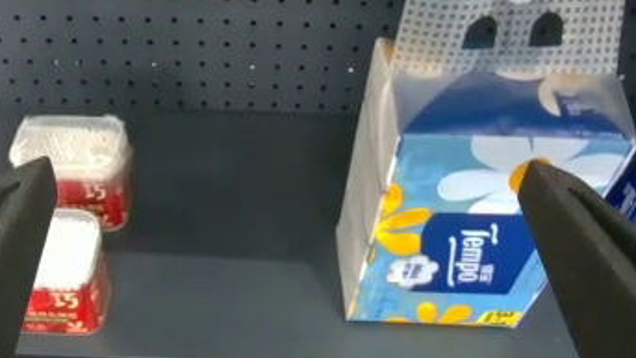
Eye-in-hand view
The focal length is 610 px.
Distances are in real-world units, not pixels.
Can you measure the spot at pixel 195,234 to the spot at pixel 84,39?
8.9 inches
Can you measure the spot at pixel 284,351 to the spot at pixel 570,266?
14.4 inches
Can you measure the spot at pixel 206,292 to the spot at pixel 510,28?
11.5 inches
Tell me the distance from the viewpoint to the spot at pixel 510,28.
14.2 inches
